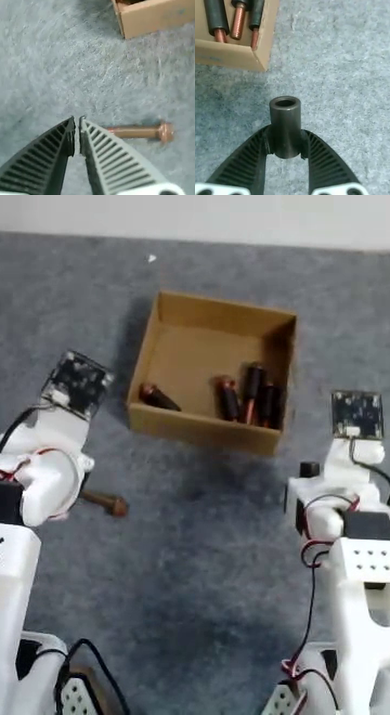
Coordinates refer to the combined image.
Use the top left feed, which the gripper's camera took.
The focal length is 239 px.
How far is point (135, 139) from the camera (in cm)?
20.5
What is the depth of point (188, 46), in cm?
20.7
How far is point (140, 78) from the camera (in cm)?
21.3
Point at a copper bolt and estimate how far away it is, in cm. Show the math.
Pixel: (137, 131)
Edges: (113, 126), (173, 132)
Apparent size = √((173 − 113)² + (132 − 126)²) = 60 px
Real size ≈ 5.0 cm
Depth = focal length × real size / apparent size = 239 × 5.0 / 60 = 19.9 cm
